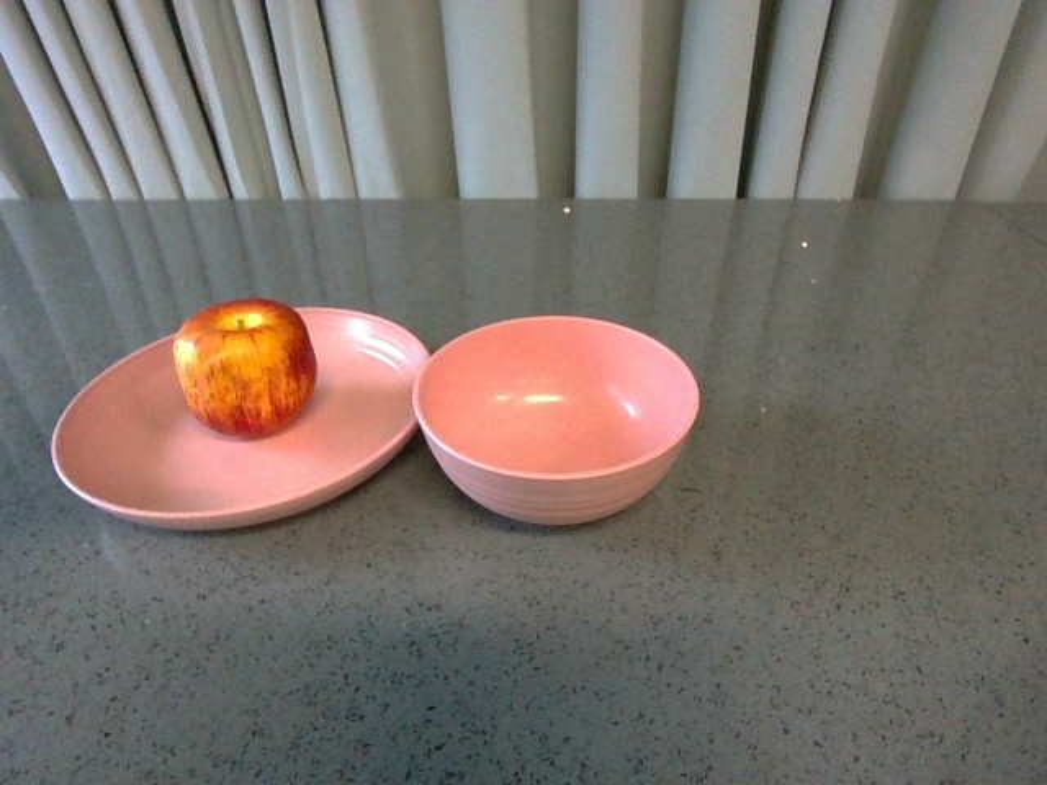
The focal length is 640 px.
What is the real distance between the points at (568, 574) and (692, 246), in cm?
41.0
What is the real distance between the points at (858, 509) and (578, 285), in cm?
29.1
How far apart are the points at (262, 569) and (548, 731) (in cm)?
14.4
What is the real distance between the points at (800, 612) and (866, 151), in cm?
64.6
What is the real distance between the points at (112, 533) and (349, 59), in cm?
50.6
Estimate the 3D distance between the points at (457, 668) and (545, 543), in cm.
7.2
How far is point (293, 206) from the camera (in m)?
0.710
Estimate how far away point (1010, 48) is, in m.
0.624
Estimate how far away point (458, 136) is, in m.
0.685
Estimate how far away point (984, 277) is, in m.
0.545
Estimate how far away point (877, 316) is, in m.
0.486
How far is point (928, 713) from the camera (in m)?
0.230
